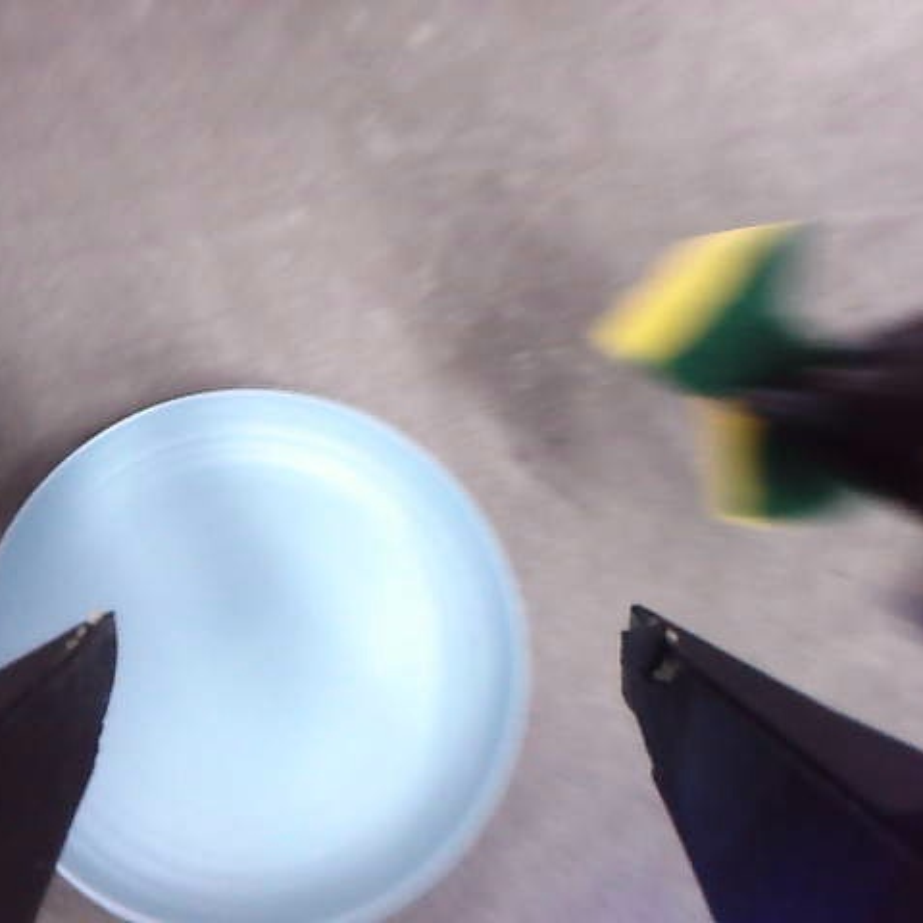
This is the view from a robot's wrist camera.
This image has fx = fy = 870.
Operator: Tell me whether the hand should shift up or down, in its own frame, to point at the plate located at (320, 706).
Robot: down
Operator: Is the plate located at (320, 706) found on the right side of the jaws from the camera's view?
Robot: no
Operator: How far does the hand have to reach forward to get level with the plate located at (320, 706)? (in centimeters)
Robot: 16.4 centimeters
